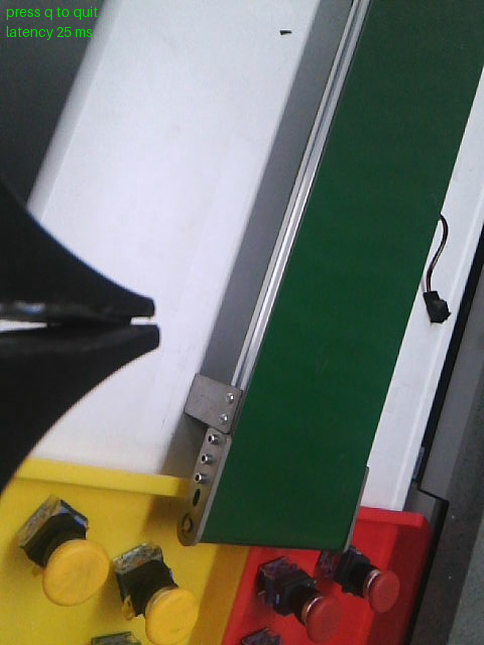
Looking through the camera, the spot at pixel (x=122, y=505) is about 38.2 centimetres away.
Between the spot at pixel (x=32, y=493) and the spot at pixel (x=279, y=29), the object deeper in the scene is the spot at pixel (x=279, y=29).
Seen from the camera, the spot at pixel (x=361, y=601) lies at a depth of 55.4 centimetres.
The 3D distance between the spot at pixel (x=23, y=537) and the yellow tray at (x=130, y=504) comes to 8.0 centimetres.
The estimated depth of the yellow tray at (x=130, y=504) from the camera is 38.5 centimetres.
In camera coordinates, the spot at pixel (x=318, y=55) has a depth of 45.2 centimetres.
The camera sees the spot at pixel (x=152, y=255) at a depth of 37.9 centimetres.
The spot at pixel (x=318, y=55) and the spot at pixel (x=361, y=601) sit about 56.2 centimetres from each other.
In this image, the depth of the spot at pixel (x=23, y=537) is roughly 32.9 centimetres.
